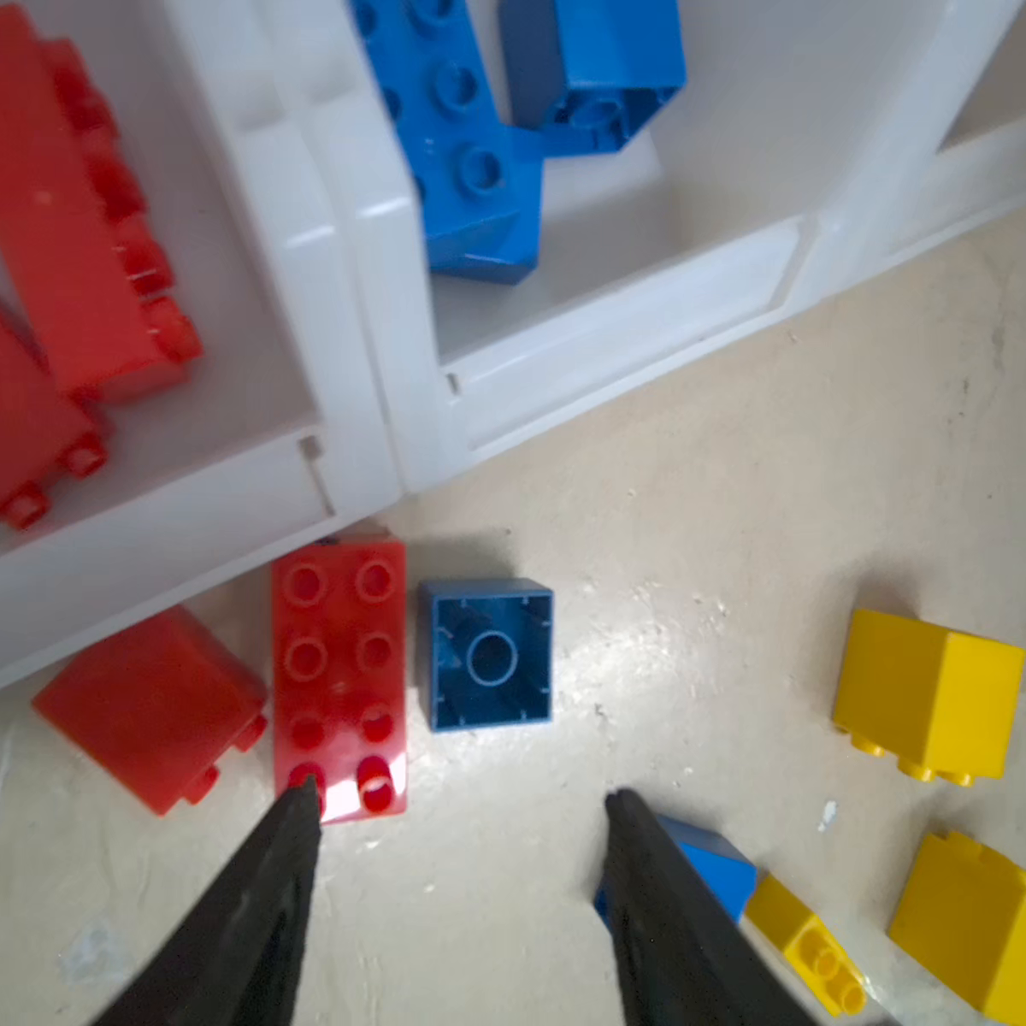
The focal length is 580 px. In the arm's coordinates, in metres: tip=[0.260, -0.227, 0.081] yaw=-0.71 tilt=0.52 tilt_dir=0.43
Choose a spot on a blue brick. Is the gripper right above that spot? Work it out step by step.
Blue brick: pixel (415, 33)
Going straight down, the gripper lands at: (413, 716)
Error right in the image ~ -0.003 m
Error up in the image ~ 0.140 m
Image right, in the arm's axes = (cos(yaw), sin(yaw)) = (cos(-0.71), sin(-0.71)) = (0.758, -0.652)
Image up, in the arm's axes = (-sin(yaw), cos(yaw)) = (0.652, 0.758)
Move = error right * image right + error up * image up = -0.003 * (0.758, -0.652) + 0.140 * (0.652, 0.758) = (0.089, 0.108) m
Target = tip + move = (0.260, -0.227) + (0.089, 0.108) = (0.349, -0.119) m
Distance to move = sqrt(0.089**2 + 0.108**2) = 0.140 m
Lined up (within 0.02 m)? 0.140 >= 0.02, so no
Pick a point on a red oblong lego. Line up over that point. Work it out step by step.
Red oblong lego: pixel (27, 115)
Going straight down, the gripper lands at: (413, 716)
Error right in the image ~ -0.073 m
Error up in the image ~ 0.118 m
Image right, in the arm's axes = (cos(yaw), sin(yaw)) = (cos(-0.71), sin(-0.71)) = (0.758, -0.652)
Image up, in the arm's axes = (-sin(yaw), cos(yaw)) = (0.652, 0.758)
Move = error right * image right + error up * image up = -0.073 * (0.758, -0.652) + 0.118 * (0.652, 0.758) = (0.022, 0.137) m
Target = tip + move = (0.260, -0.227) + (0.022, 0.137) = (0.282, -0.090) m
Distance to move = sqrt(0.022**2 + 0.137**2) = 0.139 m
Already lined up (within 0.02 m)? 0.139 >= 0.02, so no
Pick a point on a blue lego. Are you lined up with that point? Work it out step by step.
Blue lego: pixel (592, 55)
Going straight down, the gripper lands at: (413, 716)
Error right in the image ~ 0.038 m
Error up in the image ~ 0.145 m
Image right, in the arm's axes = (cos(yaw), sin(yaw)) = (cos(-0.71), sin(-0.71)) = (0.758, -0.652)
Image up, in the arm's axes = (-sin(yaw), cos(yaw)) = (0.652, 0.758)
Move = error right * image right + error up * image up = 0.038 * (0.758, -0.652) + 0.145 * (0.652, 0.758) = (0.123, 0.085) m
Target = tip + move = (0.260, -0.227) + (0.123, 0.085) = (0.383, -0.142) m
Distance to move = sqrt(0.123**2 + 0.085**2) = 0.150 m
Lined up (within 0.02 m)? 0.150 >= 0.02, so no
